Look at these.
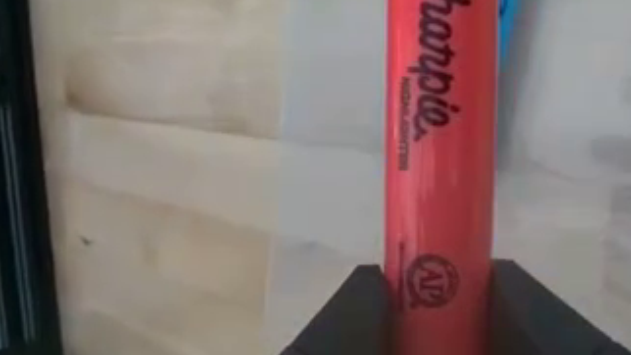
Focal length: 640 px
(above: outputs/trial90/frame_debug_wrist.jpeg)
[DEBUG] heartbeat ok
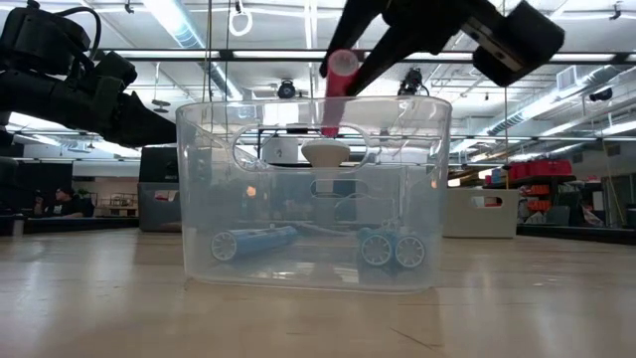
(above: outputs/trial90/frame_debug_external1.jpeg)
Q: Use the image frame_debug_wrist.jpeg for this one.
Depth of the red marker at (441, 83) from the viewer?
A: Around 9.0 cm
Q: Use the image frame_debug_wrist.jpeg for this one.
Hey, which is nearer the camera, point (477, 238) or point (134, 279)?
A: Point (477, 238)
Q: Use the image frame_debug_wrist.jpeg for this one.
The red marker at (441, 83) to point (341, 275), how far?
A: Around 20.4 cm
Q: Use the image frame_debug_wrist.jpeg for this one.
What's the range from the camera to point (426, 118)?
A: Around 9.1 cm
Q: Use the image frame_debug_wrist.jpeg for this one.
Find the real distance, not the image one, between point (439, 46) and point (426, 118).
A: Around 1.1 cm
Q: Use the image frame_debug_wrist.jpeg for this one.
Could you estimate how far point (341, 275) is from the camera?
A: Around 28.6 cm
